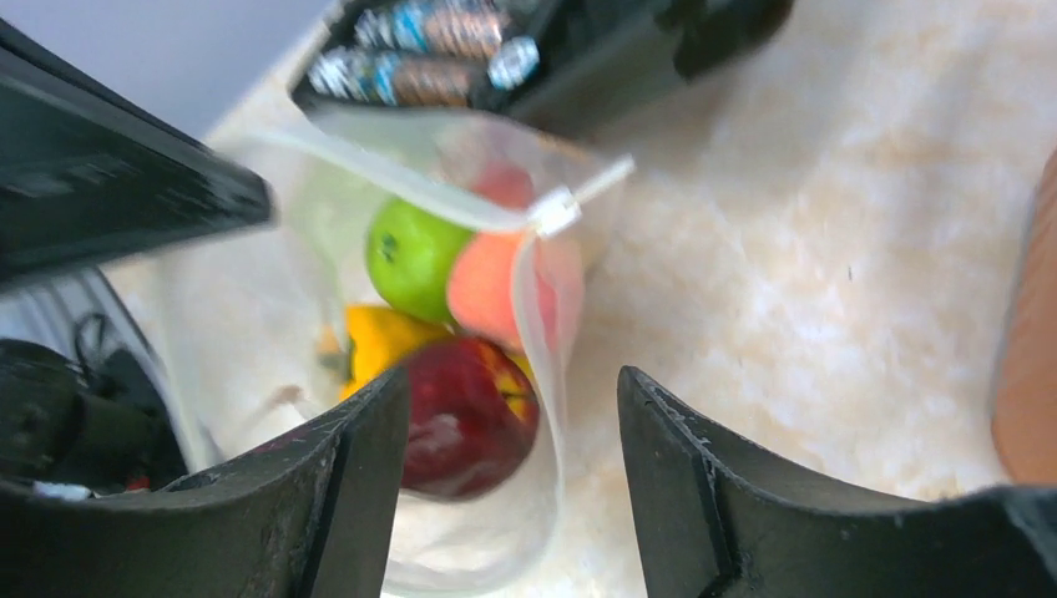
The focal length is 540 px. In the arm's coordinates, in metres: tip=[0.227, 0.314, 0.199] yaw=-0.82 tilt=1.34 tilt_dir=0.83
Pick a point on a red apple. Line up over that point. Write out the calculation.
Red apple: pixel (475, 408)
Going straight down, the gripper lands at: (616, 478)
Gap right in the picture ≈ -0.039 m
Gap up in the picture ≈ 0.012 m
Picture right, in the arm's axes = (cos(yaw), sin(yaw)) = (cos(-0.82), sin(-0.82)) = (0.682, -0.731)
Picture up, in the arm's axes = (-sin(yaw), cos(yaw)) = (0.731, 0.682)
Move = gap right * picture right + gap up * picture up = -0.039 * (0.682, -0.731) + 0.012 * (0.731, 0.682) = (-0.018, 0.037) m
Target = tip + move = (0.227, 0.314) + (-0.018, 0.037) = (0.209, 0.351) m
Length of the move = sqrt((-0.018)^2 + 0.037^2) = 0.041 m
Already lined up (within 0.02 m)? 0.041 >= 0.02, so no
